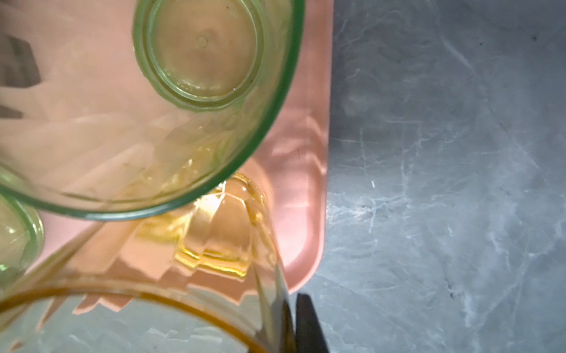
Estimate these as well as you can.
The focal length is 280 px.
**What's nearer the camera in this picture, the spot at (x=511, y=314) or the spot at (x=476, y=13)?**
the spot at (x=476, y=13)

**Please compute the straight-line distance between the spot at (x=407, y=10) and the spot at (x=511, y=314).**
roughly 18.8 cm

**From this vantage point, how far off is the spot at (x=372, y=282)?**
roughly 18.3 cm

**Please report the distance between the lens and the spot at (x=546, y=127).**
roughly 15.3 cm

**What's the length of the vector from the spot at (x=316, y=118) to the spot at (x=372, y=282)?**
roughly 10.4 cm

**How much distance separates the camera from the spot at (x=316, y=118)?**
roughly 14.6 cm

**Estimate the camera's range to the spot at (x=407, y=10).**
roughly 13.4 cm

